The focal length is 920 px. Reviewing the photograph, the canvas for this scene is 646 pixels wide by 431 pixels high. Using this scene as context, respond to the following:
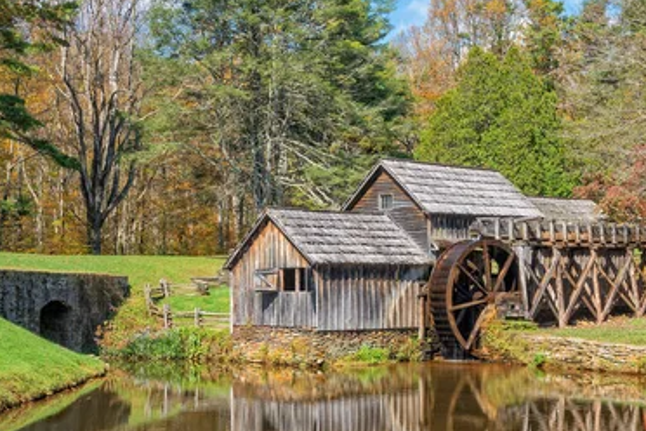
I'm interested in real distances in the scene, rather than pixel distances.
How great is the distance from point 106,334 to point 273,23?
17.3m

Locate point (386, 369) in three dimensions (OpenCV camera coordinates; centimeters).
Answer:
(190, 460, 2730)

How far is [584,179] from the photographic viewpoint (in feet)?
144

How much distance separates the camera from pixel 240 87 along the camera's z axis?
43658mm

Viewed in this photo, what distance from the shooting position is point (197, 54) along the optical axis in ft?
143

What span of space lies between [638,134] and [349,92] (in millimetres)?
14505

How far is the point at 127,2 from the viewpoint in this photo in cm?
4052

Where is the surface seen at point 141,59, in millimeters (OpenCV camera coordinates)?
(-8347, -7164, 43182)

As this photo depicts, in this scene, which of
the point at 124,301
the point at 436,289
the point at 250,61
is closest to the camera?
the point at 436,289

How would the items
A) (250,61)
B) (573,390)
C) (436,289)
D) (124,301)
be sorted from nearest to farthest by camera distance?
(573,390) → (436,289) → (124,301) → (250,61)

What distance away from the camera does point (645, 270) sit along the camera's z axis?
34886mm

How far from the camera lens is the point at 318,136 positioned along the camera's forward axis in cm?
4679

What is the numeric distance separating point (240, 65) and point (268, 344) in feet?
59.1

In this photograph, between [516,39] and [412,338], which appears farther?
[516,39]

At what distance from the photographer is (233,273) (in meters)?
31.5

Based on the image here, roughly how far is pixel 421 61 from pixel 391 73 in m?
17.1

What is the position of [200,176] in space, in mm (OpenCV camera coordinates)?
(-6939, -2213, 52821)

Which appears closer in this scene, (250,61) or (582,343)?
(582,343)

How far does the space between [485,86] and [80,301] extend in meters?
22.2

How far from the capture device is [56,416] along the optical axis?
1939cm

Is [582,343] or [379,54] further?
[379,54]

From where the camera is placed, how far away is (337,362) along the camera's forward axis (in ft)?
93.1

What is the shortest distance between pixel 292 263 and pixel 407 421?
11445mm
